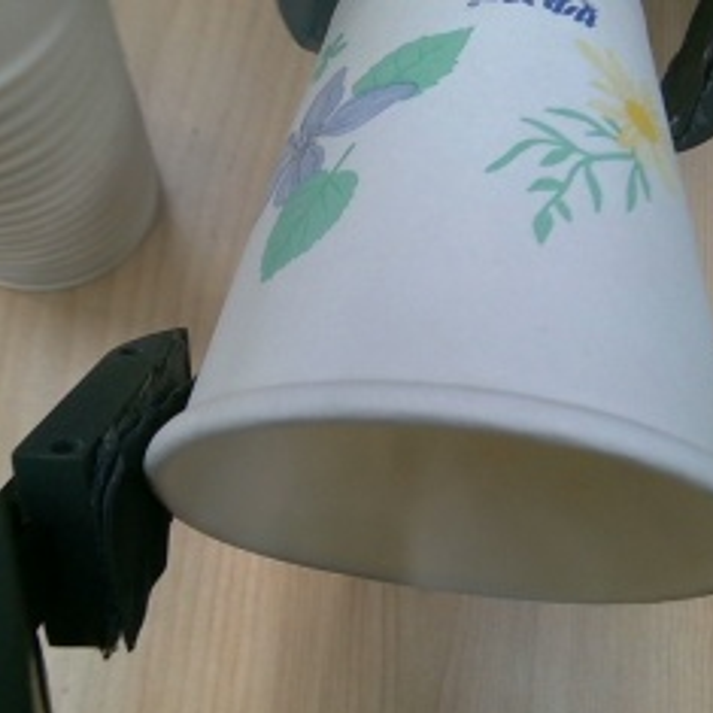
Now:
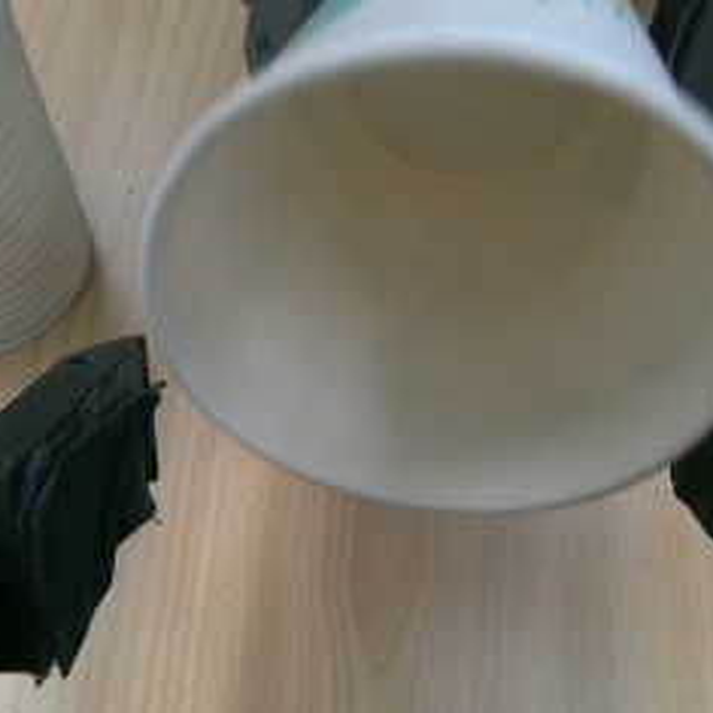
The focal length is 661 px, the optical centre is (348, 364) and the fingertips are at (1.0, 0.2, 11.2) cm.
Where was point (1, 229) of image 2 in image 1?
[80, 167]
